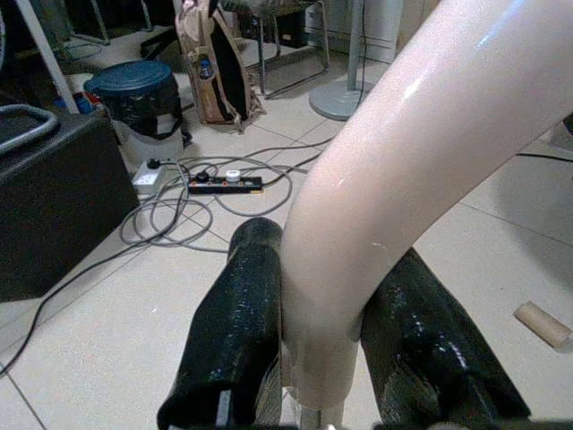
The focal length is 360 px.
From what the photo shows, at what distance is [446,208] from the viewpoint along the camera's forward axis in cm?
6.1

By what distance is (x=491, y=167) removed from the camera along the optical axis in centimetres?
6.0

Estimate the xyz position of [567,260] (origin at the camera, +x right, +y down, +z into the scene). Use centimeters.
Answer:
(68.7, 11.9, 87.3)

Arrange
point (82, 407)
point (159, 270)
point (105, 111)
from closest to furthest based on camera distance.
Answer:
point (82, 407)
point (159, 270)
point (105, 111)

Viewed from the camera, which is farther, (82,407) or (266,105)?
(266,105)

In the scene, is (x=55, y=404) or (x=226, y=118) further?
(x=226, y=118)

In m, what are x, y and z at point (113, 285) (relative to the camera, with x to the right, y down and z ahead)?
(-0.415, 0.177, 0.856)

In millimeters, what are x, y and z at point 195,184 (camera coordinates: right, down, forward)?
(-274, -82, 1081)

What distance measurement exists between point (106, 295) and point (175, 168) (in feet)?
1.539

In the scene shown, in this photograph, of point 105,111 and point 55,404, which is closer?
point 55,404

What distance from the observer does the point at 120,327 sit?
30.71 inches

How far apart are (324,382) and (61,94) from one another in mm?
1216

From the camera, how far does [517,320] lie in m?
0.768

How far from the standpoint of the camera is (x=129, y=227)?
0.985 metres

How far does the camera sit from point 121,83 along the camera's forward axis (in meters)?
1.007

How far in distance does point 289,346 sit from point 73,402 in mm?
788

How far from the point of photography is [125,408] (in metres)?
0.659

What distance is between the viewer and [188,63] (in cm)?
121.8

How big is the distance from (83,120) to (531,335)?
1114 millimetres

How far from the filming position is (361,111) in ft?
0.197

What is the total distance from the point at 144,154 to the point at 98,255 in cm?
36.0

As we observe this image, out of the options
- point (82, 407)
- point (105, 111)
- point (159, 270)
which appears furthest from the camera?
point (105, 111)

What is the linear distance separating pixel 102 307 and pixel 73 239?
0.193 metres
